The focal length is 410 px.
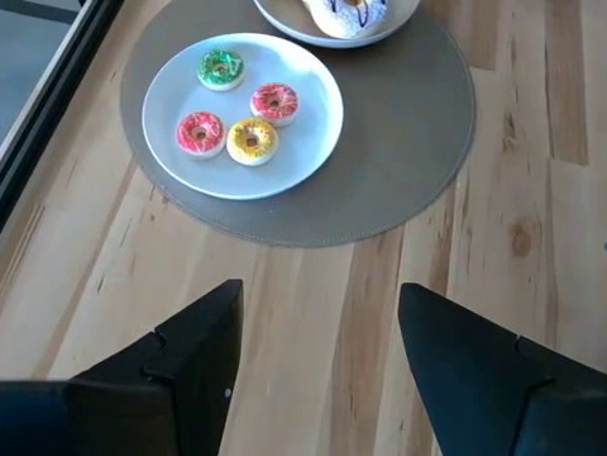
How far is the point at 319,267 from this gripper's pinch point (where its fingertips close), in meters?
0.273

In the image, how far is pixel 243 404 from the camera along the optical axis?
1.121 feet

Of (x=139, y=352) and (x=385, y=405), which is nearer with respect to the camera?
(x=139, y=352)

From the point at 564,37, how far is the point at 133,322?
590mm

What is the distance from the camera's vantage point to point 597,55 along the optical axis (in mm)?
502

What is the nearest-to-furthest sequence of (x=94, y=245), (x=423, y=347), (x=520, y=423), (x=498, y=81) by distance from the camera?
1. (x=520, y=423)
2. (x=423, y=347)
3. (x=94, y=245)
4. (x=498, y=81)

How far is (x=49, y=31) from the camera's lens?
1.632 meters

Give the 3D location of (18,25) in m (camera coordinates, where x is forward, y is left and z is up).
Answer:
(1.638, 1.170, 0.828)

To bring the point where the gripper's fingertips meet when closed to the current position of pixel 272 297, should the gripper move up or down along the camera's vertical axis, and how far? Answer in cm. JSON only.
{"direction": "down", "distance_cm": 4.2}

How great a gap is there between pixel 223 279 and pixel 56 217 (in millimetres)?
176

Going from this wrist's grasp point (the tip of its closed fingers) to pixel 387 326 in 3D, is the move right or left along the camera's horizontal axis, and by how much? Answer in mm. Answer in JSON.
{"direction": "right", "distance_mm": 67}

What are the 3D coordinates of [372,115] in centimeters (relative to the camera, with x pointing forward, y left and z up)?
(44.9, -7.5, 12.2)

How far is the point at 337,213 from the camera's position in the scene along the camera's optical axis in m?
0.402

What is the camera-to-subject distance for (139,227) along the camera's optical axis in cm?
38.8

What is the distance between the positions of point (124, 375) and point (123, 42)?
516 millimetres

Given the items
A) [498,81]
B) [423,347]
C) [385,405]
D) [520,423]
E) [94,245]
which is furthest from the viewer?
[498,81]

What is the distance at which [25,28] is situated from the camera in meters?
1.634

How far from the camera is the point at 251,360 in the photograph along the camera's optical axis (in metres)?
0.353

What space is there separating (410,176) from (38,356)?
38.1 centimetres

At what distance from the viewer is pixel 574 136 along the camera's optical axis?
0.454 m

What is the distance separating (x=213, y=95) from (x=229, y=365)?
0.402 meters

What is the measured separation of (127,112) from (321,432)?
372 mm

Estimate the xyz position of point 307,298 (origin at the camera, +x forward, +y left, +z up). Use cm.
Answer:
(37.1, -0.4, -6.4)

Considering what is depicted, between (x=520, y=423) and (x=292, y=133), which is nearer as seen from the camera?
(x=520, y=423)

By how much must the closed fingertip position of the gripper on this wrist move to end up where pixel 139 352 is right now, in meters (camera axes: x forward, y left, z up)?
(-0.045, 0.034, 0.000)

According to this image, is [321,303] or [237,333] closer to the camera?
[237,333]

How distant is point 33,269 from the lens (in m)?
0.367
